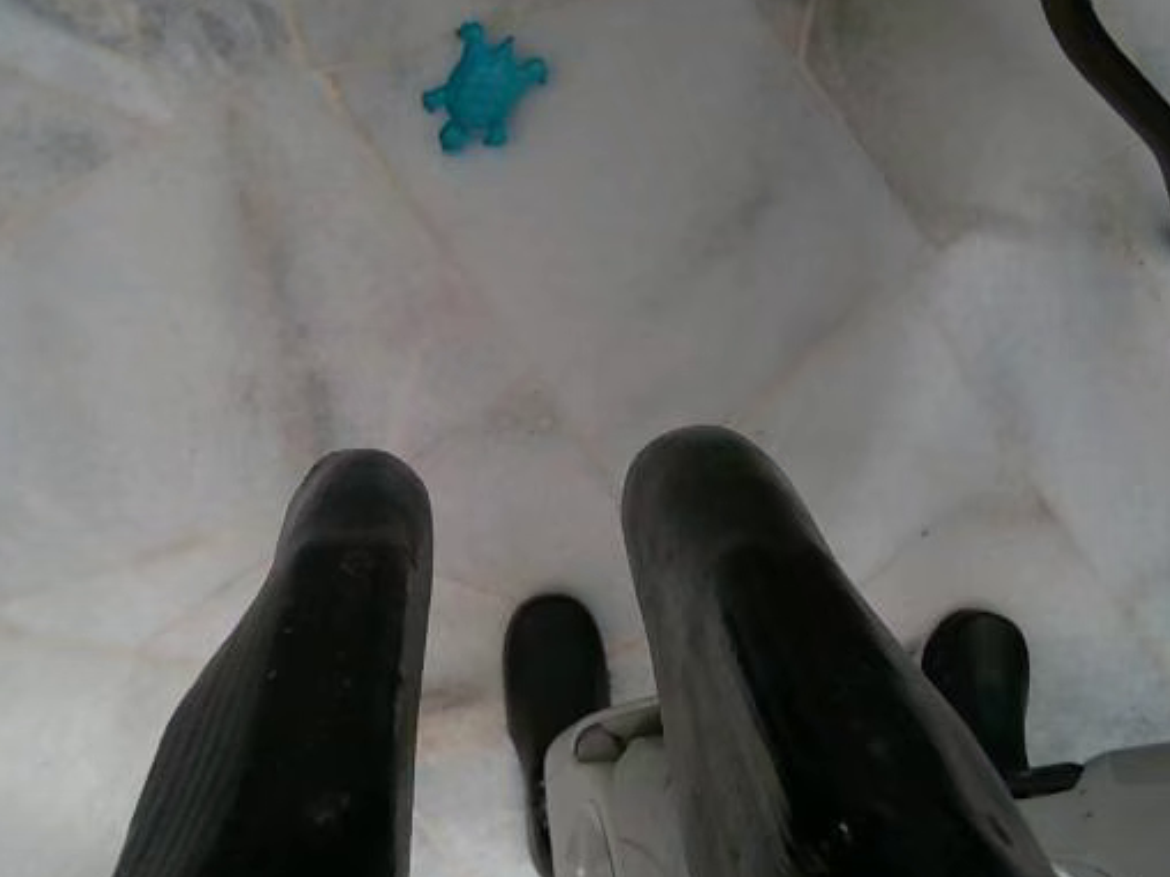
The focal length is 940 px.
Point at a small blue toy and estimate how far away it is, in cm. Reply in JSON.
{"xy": [489, 81], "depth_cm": 66.6}
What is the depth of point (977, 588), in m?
0.66
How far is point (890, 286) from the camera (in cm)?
67.2
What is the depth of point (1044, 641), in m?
0.66
